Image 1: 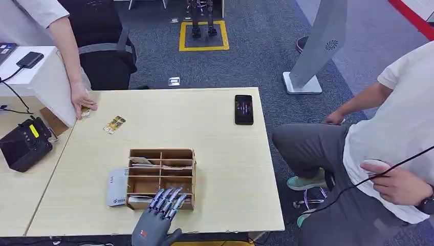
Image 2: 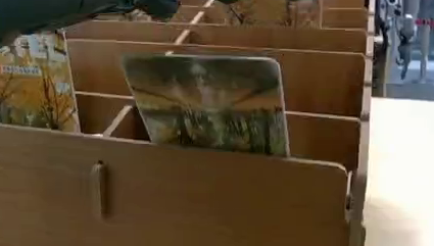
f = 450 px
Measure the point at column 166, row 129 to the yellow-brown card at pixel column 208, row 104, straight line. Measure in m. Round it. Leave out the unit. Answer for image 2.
0.02
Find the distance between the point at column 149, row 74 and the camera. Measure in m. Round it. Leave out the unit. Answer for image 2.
0.13
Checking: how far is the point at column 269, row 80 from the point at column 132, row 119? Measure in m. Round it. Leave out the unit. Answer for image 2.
0.07
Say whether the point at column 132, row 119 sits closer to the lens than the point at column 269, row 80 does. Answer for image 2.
no
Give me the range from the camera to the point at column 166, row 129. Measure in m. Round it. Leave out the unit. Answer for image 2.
0.15
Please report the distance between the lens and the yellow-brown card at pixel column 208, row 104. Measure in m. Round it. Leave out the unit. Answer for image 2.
0.14
